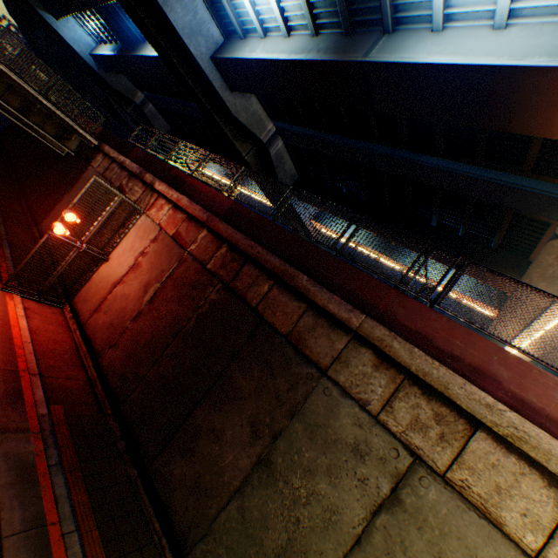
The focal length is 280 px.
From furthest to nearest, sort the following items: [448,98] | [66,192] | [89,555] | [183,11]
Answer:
[66,192] → [183,11] → [448,98] → [89,555]

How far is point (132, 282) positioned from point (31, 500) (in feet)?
21.1

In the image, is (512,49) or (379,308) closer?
(379,308)

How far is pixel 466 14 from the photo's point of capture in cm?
826

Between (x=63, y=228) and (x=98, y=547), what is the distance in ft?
29.4

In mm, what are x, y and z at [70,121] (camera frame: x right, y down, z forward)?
(-11425, -8611, 15266)

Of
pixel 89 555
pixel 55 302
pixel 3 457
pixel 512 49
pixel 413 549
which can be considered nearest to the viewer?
pixel 413 549

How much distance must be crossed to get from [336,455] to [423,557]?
1.71 meters

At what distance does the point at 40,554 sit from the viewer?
14.5 ft

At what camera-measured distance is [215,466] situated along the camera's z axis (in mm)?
6004

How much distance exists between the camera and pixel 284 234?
26.0 feet

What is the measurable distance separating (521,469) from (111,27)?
124ft

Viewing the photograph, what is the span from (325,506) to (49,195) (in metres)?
21.7

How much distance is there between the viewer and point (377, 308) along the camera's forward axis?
235 inches

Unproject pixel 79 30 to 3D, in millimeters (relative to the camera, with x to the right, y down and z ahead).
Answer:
(-21266, -26477, 29781)

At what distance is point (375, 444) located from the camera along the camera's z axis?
491cm

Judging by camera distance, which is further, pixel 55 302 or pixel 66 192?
pixel 66 192

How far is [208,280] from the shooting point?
27.3 feet

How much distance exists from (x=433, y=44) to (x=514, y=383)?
9936mm

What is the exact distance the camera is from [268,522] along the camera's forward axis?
516cm

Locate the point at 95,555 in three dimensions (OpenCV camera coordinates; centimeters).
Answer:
(-318, 480, 484)

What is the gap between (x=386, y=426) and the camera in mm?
4906

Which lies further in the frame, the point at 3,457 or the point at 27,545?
the point at 3,457
